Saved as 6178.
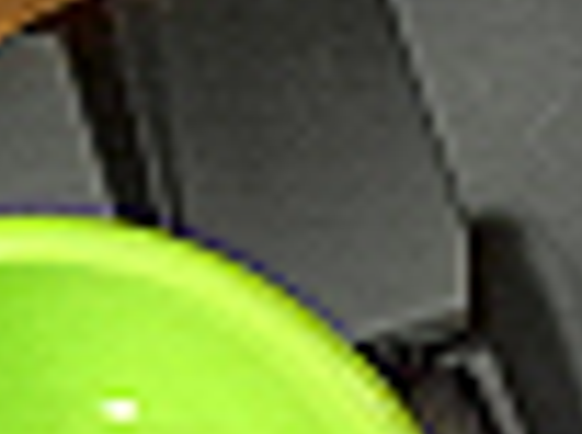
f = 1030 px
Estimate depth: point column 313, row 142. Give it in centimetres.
52 centimeters.

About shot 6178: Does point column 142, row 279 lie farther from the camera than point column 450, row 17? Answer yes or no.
No.

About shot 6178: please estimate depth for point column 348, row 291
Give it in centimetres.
52 centimeters.

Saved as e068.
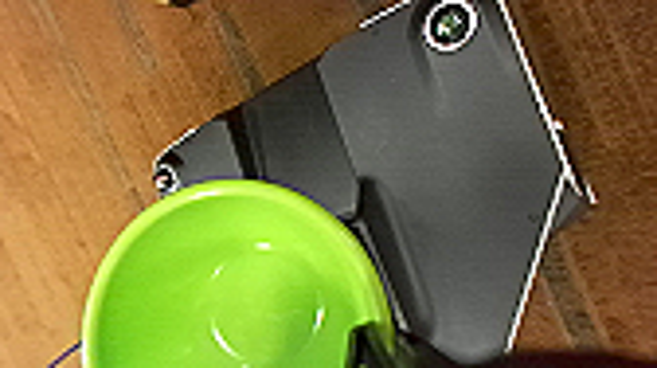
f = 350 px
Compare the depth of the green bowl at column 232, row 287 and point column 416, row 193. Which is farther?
Point column 416, row 193.

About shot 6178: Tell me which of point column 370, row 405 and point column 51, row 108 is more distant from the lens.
Point column 51, row 108.

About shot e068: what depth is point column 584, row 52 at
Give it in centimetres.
56 centimeters.

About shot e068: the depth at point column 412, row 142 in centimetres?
44 centimeters.

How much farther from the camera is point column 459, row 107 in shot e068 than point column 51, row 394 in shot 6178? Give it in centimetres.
25 centimeters.

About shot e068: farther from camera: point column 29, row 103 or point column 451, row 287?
Point column 29, row 103.

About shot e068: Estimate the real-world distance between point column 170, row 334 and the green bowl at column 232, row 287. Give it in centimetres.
3 centimeters.

